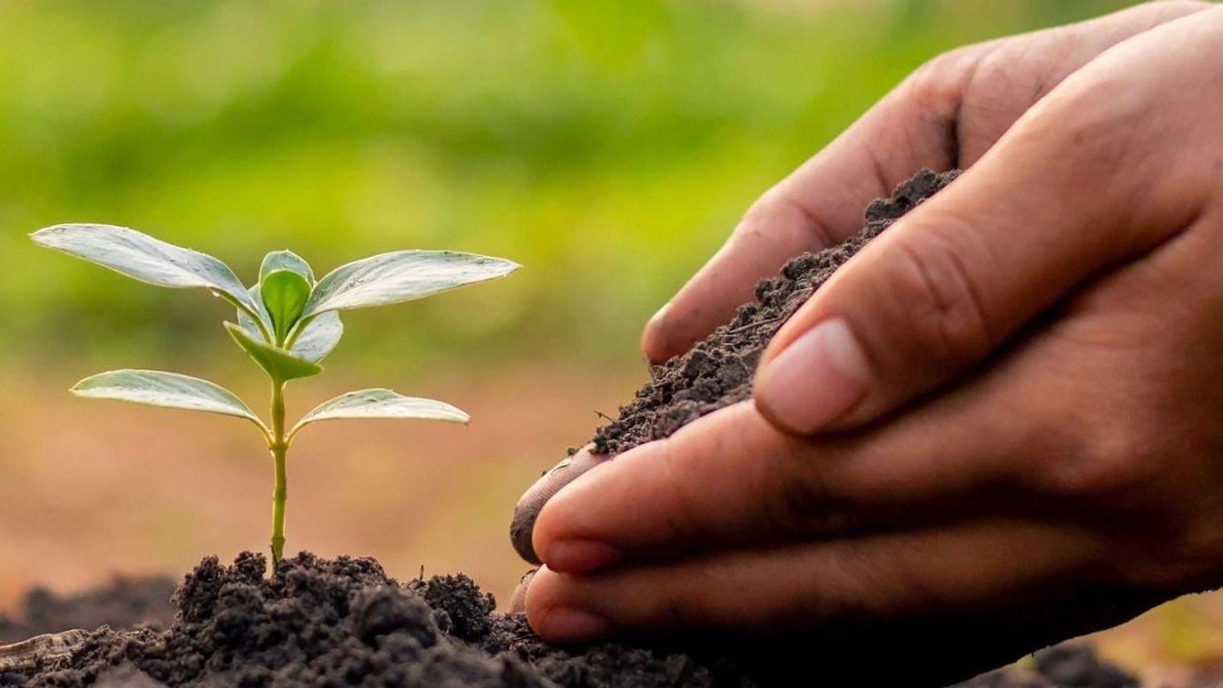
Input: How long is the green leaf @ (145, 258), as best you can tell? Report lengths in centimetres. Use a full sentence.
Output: The object referred to as the green leaf @ (145, 258) is roughly 3.4 centimetres long.
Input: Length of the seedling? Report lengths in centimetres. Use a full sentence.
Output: In the real world, the longest dimension of the seedling is about 7.2 centimetres.
